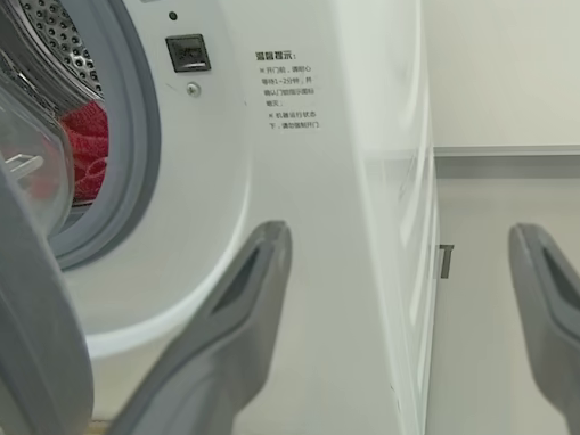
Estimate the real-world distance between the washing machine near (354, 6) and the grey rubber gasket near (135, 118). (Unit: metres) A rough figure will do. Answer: 0.14
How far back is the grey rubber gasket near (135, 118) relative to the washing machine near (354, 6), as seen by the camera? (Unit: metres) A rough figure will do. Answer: 0.05
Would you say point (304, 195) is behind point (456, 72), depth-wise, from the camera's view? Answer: No.
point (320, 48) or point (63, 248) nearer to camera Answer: point (320, 48)
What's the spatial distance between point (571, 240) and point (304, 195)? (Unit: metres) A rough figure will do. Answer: 0.60
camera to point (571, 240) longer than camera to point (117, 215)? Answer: Yes.
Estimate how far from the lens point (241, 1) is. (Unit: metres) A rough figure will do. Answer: 0.26
